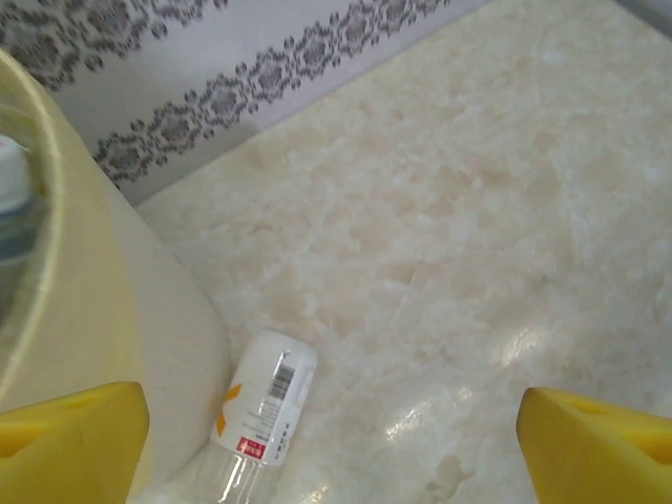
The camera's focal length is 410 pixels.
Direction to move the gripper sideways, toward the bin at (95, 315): left.
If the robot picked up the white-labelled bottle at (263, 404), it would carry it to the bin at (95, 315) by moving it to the left in the frame.
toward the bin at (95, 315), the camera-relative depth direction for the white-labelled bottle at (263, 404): closer
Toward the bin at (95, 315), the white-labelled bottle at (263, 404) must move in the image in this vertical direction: up.
